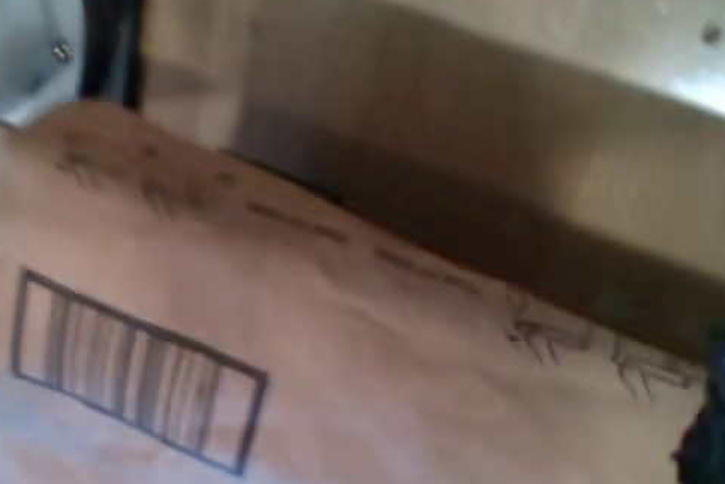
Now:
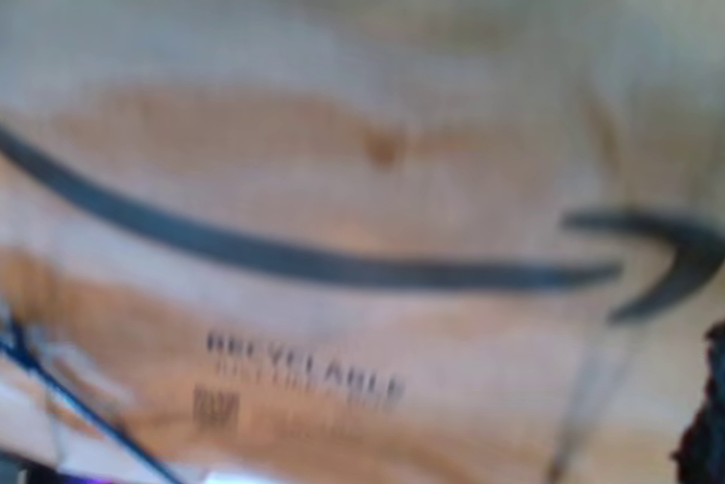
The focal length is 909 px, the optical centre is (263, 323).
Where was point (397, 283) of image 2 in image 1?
out of view
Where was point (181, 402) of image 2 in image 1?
out of view
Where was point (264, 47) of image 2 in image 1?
out of view
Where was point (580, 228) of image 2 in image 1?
out of view
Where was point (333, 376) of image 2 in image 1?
out of view
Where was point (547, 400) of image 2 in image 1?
out of view
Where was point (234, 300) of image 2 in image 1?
out of view
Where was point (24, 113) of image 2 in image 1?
out of view
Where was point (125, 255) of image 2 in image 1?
out of view
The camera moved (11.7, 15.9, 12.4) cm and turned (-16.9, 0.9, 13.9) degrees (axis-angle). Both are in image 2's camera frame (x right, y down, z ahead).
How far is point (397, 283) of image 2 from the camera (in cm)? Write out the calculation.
Match in image 1: out of view, so can't triangulate
Estimated depth ≈ 38.2 cm
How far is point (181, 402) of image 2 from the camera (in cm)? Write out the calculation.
Match in image 1: out of view, so can't triangulate
Estimated depth ≈ 48.8 cm
